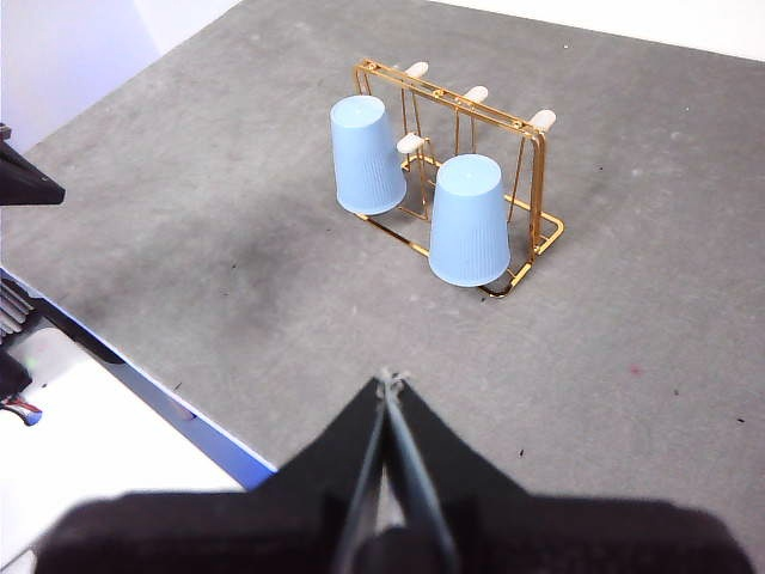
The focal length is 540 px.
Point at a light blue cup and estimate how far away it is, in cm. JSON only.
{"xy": [371, 179], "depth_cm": 54.2}
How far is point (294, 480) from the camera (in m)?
0.082
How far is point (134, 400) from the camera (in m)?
0.551
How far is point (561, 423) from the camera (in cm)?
47.6
